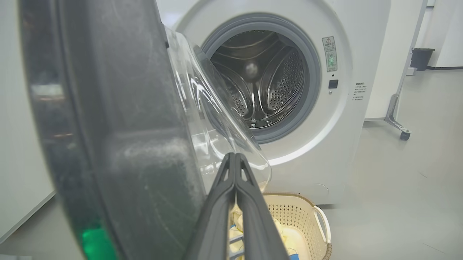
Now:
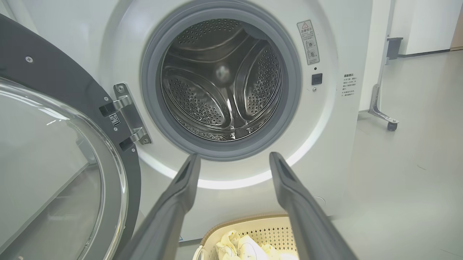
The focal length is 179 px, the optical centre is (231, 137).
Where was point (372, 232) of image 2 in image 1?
[367, 223]
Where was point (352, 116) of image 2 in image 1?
[359, 119]
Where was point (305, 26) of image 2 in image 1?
[328, 40]
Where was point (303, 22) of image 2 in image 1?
[327, 38]
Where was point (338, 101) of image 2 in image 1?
[349, 104]
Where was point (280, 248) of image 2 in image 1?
[284, 224]
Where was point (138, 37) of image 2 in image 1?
[197, 38]
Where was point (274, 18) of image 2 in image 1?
[304, 33]
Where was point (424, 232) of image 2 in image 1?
[414, 229]
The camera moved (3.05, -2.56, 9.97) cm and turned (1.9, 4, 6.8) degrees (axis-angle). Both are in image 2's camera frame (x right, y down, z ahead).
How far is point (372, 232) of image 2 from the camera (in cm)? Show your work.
Same point in image 1: (367, 223)
Lens distortion: too large to triangulate
Depth by eye ≈ 52.6 cm
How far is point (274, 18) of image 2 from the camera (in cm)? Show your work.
Same point in image 1: (304, 33)
Lens distortion: small
Without the rotation = (304, 33) rotated by (-1.9, -4, -6.8) degrees = (277, 36)
Shift in y = 36 - 18 = 18 px
Pixels from centre = 36 - 137 = -101 px
Depth = (focal length * move down - pixels from centre * move ahead) / shift = (179 * (-2.56) - (-101) * 9.97) / 18 = (-458.24 - (-1006.97)) / 18 = 548.73 / 18 = 30.5 cm
